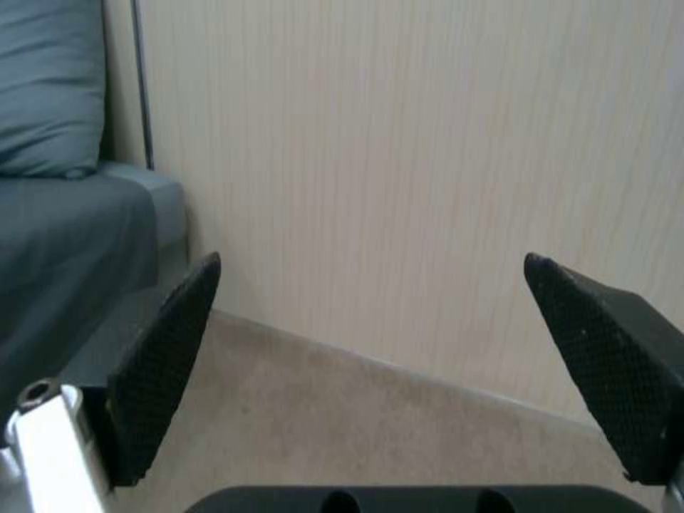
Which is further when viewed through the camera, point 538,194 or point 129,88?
point 129,88

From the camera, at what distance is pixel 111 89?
2.934 feet

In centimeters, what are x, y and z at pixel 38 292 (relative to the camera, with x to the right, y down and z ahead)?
(-49.7, 4.3, 56.1)

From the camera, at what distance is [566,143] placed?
61.6 centimetres

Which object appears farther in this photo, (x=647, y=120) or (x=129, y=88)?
(x=129, y=88)

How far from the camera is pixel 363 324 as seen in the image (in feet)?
2.845

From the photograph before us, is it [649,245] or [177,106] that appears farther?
[177,106]

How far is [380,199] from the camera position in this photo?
0.757 m

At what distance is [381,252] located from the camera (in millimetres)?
794

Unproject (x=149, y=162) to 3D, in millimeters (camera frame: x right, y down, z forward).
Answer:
(-520, -191, 930)

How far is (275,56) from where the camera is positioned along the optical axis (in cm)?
73.7

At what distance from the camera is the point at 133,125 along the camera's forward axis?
0.910 metres

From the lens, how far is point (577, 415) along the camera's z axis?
2.487 feet

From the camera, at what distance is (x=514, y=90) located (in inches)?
24.31

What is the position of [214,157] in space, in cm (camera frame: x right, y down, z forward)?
(-32.1, -18.7, 86.2)

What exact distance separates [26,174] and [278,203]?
0.539 metres

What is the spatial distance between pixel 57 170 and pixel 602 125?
1.088m

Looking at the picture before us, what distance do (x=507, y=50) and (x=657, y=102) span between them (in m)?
0.242

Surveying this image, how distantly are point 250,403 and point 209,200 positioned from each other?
408mm

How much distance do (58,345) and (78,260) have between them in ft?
0.380

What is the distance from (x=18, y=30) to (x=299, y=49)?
59.7cm
